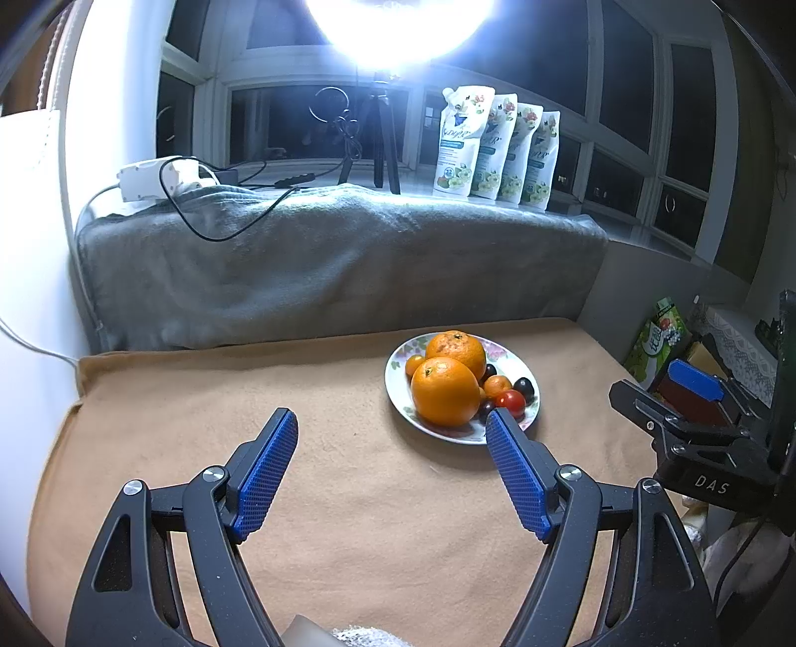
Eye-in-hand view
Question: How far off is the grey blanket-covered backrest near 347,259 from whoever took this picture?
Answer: About 33 cm.

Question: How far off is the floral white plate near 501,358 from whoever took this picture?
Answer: About 38 cm.

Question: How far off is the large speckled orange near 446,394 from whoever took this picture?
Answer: About 26 cm.

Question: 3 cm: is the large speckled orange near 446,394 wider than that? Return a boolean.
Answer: true

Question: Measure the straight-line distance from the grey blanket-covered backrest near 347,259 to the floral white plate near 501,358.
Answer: Roughly 23 cm.

